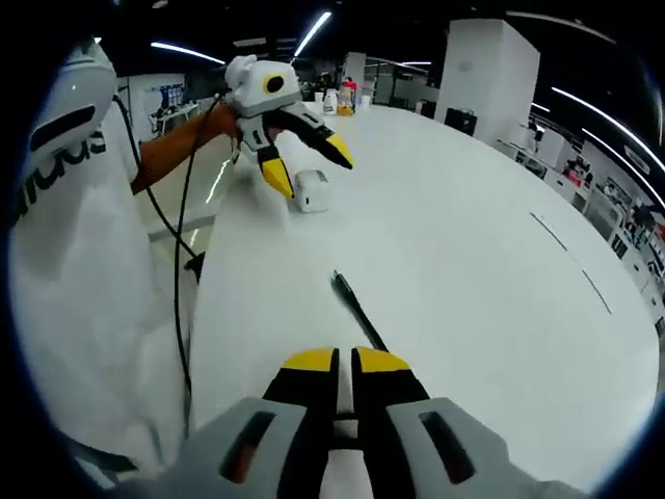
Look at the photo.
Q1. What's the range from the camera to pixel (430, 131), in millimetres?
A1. 826 mm, roughly.

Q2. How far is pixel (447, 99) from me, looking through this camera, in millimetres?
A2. That's 2421 mm.

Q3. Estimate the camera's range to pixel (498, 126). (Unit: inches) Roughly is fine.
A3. Roughly 80 in.

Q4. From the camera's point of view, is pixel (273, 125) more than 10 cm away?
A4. Yes.

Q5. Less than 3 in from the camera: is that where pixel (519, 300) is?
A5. No.

